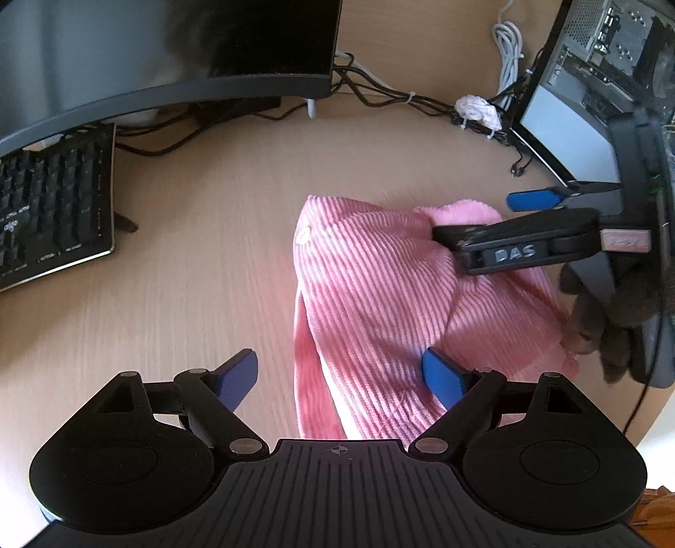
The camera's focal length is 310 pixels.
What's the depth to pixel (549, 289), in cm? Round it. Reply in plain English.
Pixel (549, 289) has a depth from the camera of 18cm.
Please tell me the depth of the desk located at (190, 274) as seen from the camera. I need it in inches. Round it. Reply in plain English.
From where the picture was taken, the desk located at (190, 274) is about 8in away.
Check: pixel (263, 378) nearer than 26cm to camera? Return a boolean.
True
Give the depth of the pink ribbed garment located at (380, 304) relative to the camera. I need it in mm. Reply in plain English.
From where the picture was taken, the pink ribbed garment located at (380, 304) is about 146mm away.
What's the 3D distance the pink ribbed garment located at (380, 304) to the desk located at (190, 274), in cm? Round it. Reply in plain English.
The actual distance between the pink ribbed garment located at (380, 304) and the desk located at (190, 274) is close to 13cm.
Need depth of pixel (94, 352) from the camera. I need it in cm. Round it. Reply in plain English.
From where the picture was taken, pixel (94, 352) is about 15cm away.
